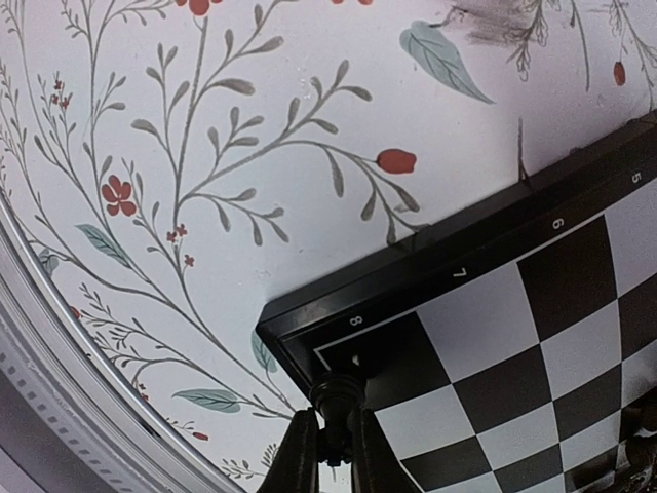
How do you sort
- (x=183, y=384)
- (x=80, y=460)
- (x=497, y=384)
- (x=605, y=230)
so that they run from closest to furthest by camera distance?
1. (x=605, y=230)
2. (x=497, y=384)
3. (x=183, y=384)
4. (x=80, y=460)

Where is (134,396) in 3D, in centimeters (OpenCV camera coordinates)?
(-9.8, 7.6, 14.6)

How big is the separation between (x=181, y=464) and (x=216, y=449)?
1.49 inches

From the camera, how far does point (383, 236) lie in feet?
0.35

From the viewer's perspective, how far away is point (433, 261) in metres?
0.09

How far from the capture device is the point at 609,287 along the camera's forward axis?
0.09m

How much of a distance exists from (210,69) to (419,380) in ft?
0.38

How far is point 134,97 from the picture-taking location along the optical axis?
97mm

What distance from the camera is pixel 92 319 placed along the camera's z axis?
0.13 meters

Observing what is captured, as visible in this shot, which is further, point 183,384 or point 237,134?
point 183,384

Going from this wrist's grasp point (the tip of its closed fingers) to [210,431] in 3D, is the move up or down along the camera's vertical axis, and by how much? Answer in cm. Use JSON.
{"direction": "down", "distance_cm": 3.9}

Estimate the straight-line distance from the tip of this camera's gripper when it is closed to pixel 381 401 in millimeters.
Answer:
21

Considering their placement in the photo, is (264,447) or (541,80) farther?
(264,447)

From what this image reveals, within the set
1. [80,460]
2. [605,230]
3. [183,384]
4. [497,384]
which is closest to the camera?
[605,230]

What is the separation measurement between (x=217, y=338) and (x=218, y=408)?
0.134 feet

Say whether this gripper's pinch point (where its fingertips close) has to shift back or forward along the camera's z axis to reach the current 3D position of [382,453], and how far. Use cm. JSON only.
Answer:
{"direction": "back", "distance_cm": 2.5}

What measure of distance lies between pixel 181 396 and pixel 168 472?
0.08 metres

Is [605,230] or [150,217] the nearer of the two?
[605,230]

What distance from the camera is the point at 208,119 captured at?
0.321 ft

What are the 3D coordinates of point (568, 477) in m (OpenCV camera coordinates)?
(0.119, 0.116, 0.120)

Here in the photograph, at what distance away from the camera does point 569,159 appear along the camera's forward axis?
0.09m

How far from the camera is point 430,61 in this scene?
8.6cm

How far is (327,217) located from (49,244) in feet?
0.41

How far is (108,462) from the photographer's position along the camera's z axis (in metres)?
0.18

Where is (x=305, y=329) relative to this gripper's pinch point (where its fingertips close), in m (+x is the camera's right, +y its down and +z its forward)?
(-0.009, -0.028, 0.007)

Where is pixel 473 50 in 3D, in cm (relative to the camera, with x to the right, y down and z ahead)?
(4.1, -5.5, 8.4)
